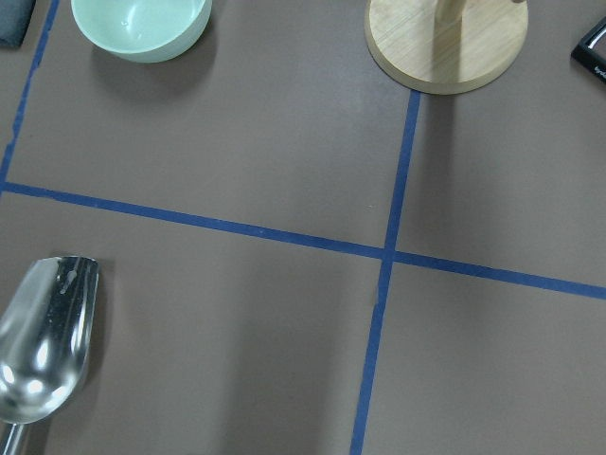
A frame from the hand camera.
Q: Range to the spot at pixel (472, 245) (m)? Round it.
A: 0.38 m.
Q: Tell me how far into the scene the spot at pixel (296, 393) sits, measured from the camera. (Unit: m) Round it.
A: 0.38 m.
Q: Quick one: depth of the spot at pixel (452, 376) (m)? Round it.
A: 0.37 m.
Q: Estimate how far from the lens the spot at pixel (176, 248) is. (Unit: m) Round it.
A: 0.42 m.
